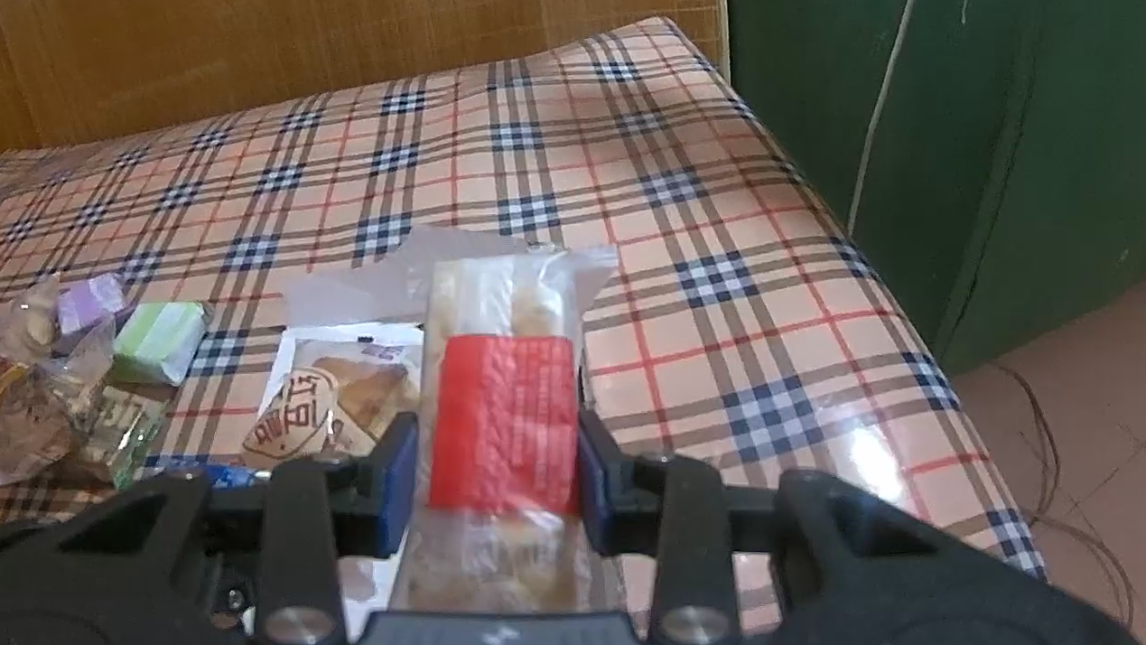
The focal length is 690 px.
- Find the true width of the red label located at (505, 442).
A. 2 in
B. 1 in
C. 3 in
- B.
- How far does the red label located at (505, 442) lie from the point of view of this shot?
A. 2 in
B. 5 in
C. 3 in
D. 1 in
- B.
